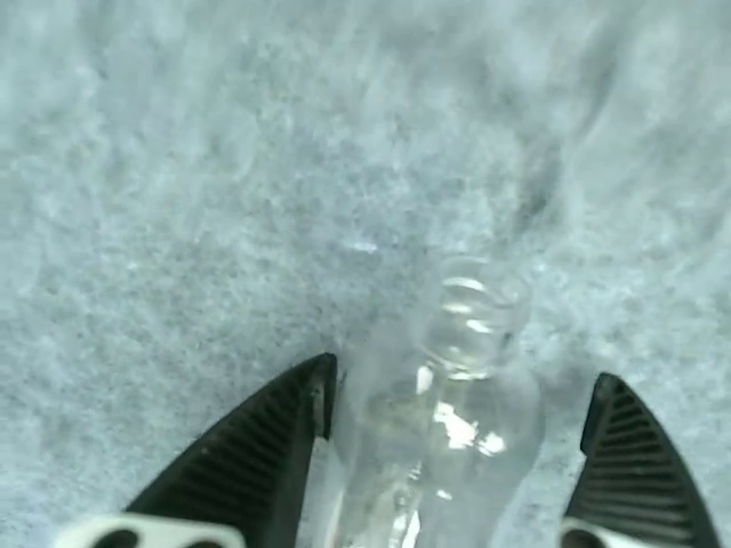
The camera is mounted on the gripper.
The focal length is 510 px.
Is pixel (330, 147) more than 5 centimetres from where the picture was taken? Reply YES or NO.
YES
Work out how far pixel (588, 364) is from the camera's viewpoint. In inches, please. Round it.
5 inches
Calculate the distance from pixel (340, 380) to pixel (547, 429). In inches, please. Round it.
2 inches
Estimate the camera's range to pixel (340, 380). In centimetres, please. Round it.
12 centimetres
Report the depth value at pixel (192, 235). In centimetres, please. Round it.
11 centimetres
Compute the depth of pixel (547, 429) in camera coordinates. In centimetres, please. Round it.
13 centimetres
